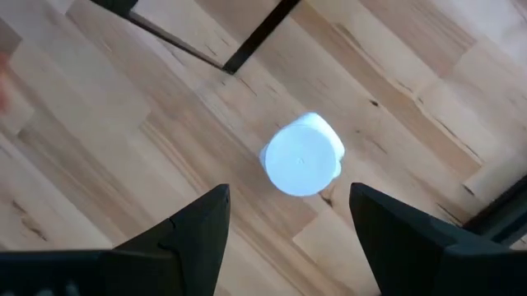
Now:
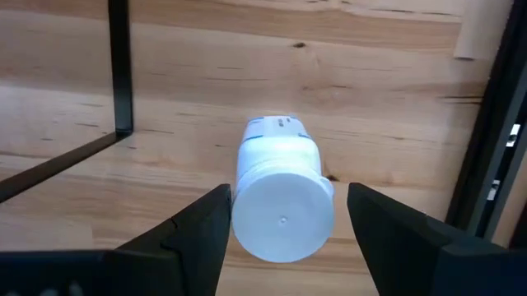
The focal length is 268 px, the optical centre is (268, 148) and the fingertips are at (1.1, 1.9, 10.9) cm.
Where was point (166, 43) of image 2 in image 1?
[297, 41]
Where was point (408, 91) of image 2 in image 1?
[419, 183]
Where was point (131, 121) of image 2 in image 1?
[238, 67]
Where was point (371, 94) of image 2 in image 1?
[395, 167]
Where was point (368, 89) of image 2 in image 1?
[396, 162]
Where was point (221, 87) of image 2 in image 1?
[308, 90]
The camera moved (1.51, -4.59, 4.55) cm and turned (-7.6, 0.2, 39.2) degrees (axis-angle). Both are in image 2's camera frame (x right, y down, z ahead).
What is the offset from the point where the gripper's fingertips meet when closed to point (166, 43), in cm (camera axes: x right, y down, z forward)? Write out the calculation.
Same point in image 1: (297, 41)
Lens distortion: small
Without the rotation = (297, 41) rotated by (7.6, -0.2, -39.2) degrees = (207, 6)
Shift in x = 207 - 166 = 41 px
Pixels from centre = 207 - 268 = -61 px
Depth = (focal length × move right - pixels from centre × move ahead) / shift = (268 × 1.51 - (-61) × 4.55) / 41 = (404.68 - (-277.55)) / 41 = 682.23 / 41 = 16.6 cm
Right of the camera = (x - centre x) × depth / focal length = (166 - 268) × 16.6 / 268 = -6.3 cm
Down from the camera = (y - centre y) × depth / focal length = (43 - 148) × 16.6 / 268 = -6.5 cm
From the fingertips = (right, down, depth) - fingertips = (-6.3, -6.5, 16.6) - (1.1, 1.9, 10.9) = (-7.4, -8.4, 5.7) cm
Would closing now pinch that exact spot? no
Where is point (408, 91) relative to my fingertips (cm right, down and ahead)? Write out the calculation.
Same point in image 1: (419, 183)
Lens distortion: small
Without the rotation = (419, 183) rotated by (7.6, -0.2, -39.2) degrees = (397, 46)
Shift in y = 46 - 91 = -45 px
Pixels from centre = 46 - 148 = -102 px
Depth = (focal length × move down - pixels from centre × move ahead) / shift = (268 × (-4.59) - (-102) × 4.55) / (-45) = (-1230.12 - (-464.1)) / (-45) = -766.02 / (-45) = 17.0 cm
Right of the camera = (x - centre x) × depth / focal length = (408 - 268) × 17.0 / 268 = 8.9 cm
Down from the camera = (y - centre y) × depth / focal length = (91 - 148) × 17.0 / 268 = -3.6 cm
From the fingertips = (right, down, depth) - fingertips = (8.9, -3.6, 17.0) - (1.1, 1.9, 10.9) = (7.8, -5.5, 6.1) cm
Would closing now pinch that exact spot? no
